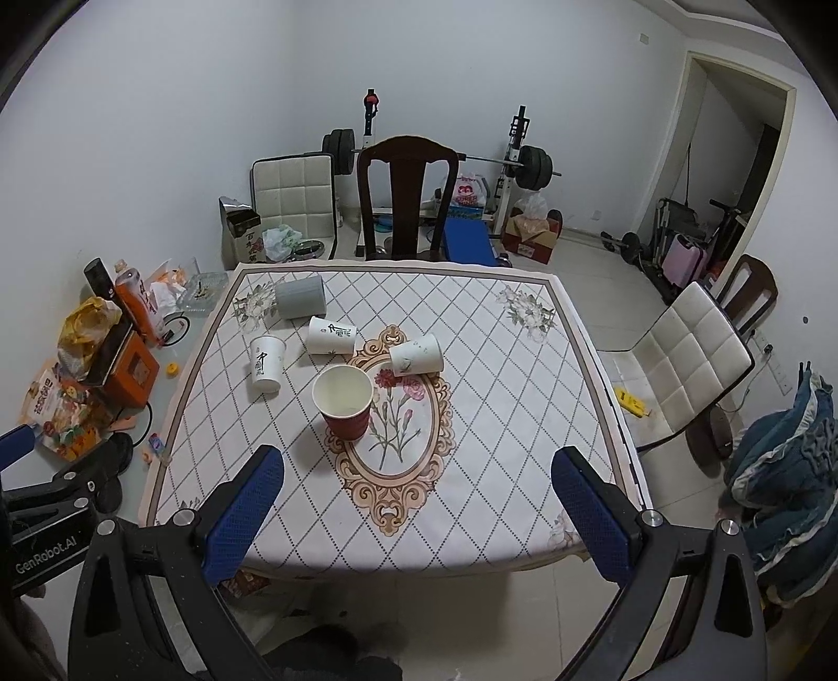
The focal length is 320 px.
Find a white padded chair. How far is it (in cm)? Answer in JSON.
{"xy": [692, 357], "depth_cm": 84.0}
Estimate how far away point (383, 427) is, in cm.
54.6
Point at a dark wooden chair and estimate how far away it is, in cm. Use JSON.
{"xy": [407, 194], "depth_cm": 129.0}
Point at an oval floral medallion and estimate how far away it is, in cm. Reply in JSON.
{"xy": [396, 419], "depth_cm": 55.8}
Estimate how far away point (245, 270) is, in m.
0.80
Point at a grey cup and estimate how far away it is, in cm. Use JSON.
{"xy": [300, 298], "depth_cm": 64.3}
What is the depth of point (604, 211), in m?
2.47
